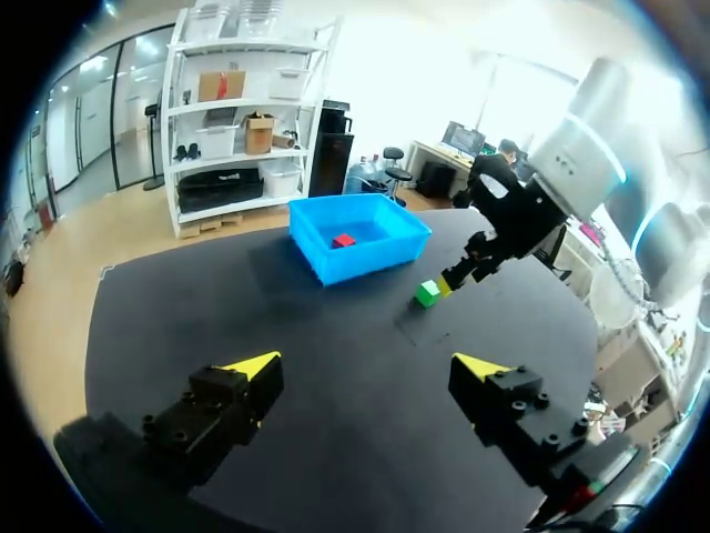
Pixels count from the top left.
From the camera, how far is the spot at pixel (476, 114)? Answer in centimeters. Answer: 266.6 centimeters
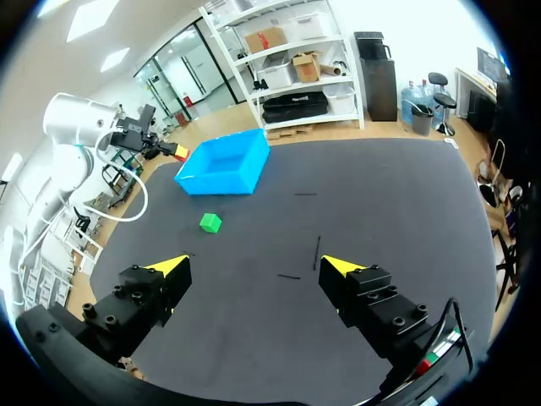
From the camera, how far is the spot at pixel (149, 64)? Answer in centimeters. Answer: 294.2 centimeters
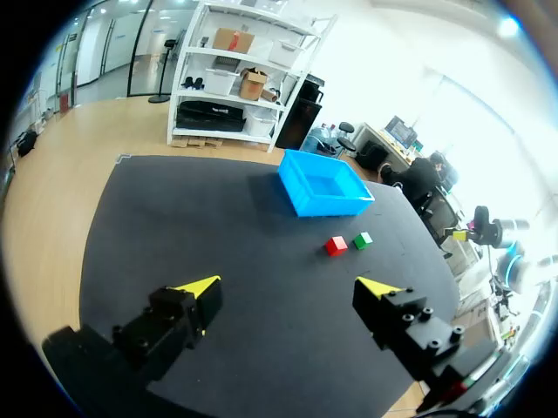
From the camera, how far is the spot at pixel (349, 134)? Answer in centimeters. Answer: 257.4 centimeters
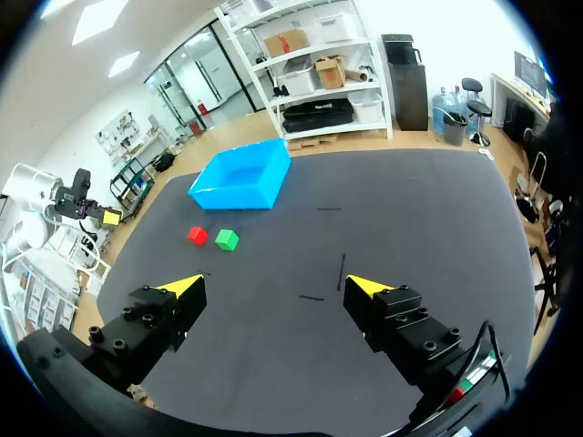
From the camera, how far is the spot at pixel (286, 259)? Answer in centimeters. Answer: 31.2 centimeters
